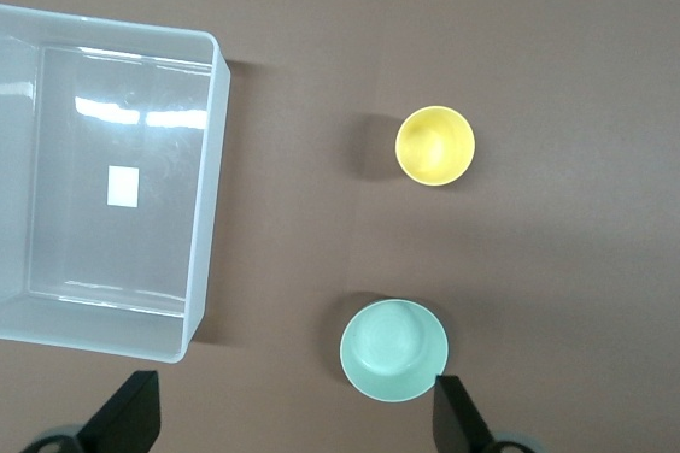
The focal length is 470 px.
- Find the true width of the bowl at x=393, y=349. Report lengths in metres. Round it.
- Approximately 0.13 metres
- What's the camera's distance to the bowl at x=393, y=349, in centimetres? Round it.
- Approximately 57 centimetres
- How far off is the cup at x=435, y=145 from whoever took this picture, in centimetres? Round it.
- Approximately 53 centimetres
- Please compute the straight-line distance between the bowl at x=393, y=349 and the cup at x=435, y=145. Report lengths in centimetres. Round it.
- Approximately 25 centimetres
